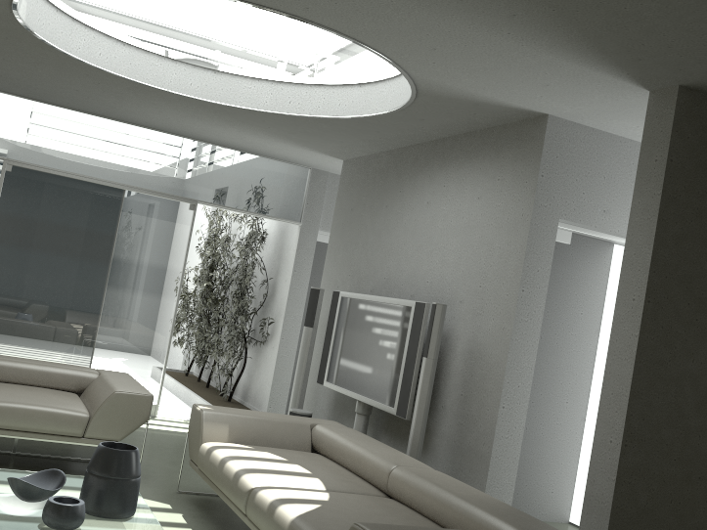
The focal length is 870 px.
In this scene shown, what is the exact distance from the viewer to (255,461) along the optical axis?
4.73 meters

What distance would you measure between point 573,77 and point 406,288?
8.01 ft

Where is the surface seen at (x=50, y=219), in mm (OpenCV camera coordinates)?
(-2759, -414, 7823)

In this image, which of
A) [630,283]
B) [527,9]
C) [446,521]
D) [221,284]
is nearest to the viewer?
[527,9]

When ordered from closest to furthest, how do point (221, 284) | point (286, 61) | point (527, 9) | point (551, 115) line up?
point (527, 9)
point (551, 115)
point (286, 61)
point (221, 284)

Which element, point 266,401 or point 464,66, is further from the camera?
point 266,401

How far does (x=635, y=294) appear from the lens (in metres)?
4.29

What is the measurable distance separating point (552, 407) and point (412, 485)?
61.6 inches

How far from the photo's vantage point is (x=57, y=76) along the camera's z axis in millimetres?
6639

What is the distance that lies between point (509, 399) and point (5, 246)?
4845 millimetres

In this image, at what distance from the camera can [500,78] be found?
4.69 m

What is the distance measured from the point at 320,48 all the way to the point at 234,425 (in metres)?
2.48

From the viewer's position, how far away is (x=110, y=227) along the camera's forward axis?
8.04 m

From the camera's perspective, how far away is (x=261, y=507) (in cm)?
401

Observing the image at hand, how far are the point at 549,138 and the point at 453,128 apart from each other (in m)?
0.96

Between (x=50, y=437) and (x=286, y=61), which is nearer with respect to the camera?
(x=50, y=437)

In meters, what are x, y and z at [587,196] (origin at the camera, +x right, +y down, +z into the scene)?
(1.43, -0.42, 5.36)

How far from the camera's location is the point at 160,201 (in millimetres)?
8221

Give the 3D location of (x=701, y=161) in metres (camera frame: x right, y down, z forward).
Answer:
(1.73, -0.51, 4.35)

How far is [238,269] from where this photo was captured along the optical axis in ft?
32.3

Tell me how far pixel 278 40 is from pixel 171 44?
983 mm

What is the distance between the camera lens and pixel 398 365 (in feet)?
19.3

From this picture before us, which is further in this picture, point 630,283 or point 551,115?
point 551,115
